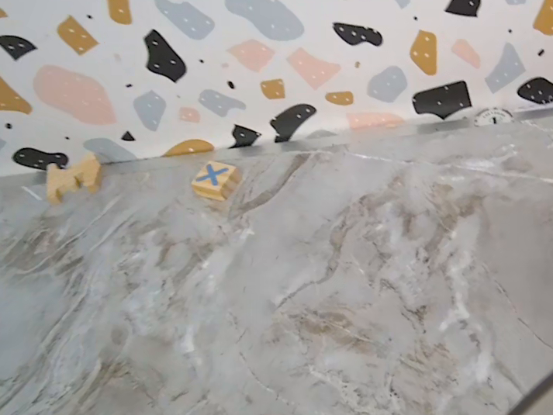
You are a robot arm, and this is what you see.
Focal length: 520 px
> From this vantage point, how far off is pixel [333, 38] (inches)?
approx. 19.4 in
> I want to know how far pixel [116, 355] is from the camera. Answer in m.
approx. 0.427 m
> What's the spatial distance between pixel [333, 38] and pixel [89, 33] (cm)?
approx. 19.8 cm
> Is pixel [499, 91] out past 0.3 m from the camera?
yes
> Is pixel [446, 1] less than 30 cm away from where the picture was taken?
no
